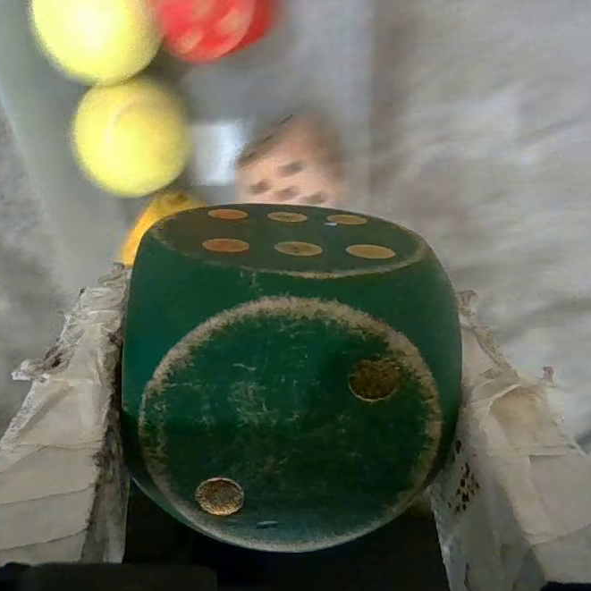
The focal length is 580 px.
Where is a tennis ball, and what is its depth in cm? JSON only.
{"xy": [131, 144], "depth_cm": 30.9}
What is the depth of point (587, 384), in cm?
40.9
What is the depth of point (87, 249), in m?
0.45
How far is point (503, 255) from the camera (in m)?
0.36
